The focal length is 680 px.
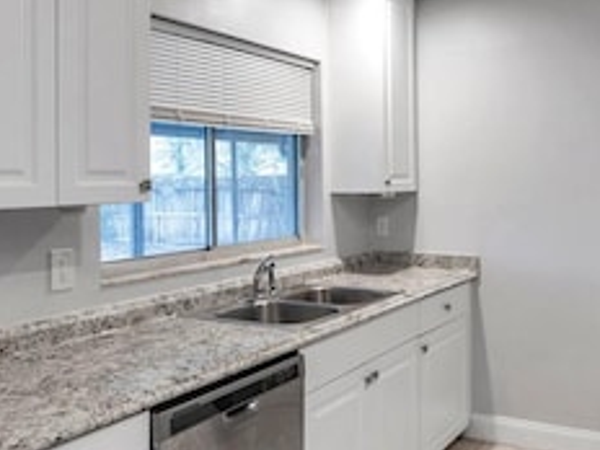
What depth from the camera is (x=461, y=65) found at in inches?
139

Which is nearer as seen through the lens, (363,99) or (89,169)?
(89,169)

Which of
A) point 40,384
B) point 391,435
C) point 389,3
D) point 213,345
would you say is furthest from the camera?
point 389,3

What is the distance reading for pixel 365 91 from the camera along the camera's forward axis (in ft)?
11.1

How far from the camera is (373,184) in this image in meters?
3.40

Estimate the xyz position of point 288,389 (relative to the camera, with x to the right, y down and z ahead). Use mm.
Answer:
(-11, 483, 2097)

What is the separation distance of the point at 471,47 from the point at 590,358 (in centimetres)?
172

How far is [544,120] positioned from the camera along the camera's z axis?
130 inches

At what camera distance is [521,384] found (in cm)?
345

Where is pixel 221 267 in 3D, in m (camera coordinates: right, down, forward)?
(-0.29, 0.16, 2.83)

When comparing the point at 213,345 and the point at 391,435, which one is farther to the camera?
the point at 391,435

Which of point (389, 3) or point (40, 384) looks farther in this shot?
point (389, 3)

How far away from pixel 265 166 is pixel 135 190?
1303mm

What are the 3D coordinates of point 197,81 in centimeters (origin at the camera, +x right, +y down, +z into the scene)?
(-38, -59, 279)

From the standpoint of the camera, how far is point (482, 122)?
349 centimetres

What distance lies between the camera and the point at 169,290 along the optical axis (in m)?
2.59

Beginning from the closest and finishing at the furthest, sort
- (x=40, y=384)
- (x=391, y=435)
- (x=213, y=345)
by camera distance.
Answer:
(x=40, y=384) < (x=213, y=345) < (x=391, y=435)

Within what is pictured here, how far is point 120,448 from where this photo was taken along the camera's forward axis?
1611mm

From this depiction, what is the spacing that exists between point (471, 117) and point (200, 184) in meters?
1.51

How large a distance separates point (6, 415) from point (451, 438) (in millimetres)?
2338

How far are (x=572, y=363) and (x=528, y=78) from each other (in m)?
1.47

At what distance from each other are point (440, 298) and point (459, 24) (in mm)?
1492

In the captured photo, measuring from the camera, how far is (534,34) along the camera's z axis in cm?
329
